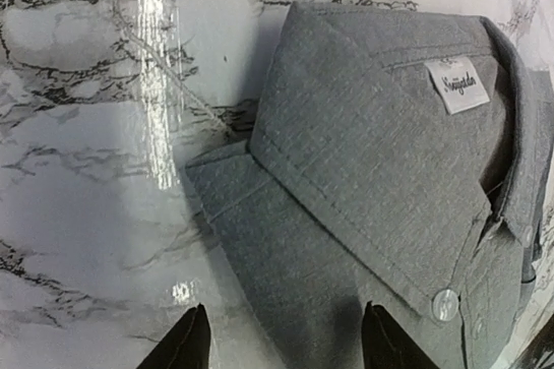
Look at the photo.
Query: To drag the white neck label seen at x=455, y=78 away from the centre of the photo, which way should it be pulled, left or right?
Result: right
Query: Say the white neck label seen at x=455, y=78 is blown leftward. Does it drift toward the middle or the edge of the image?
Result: the middle
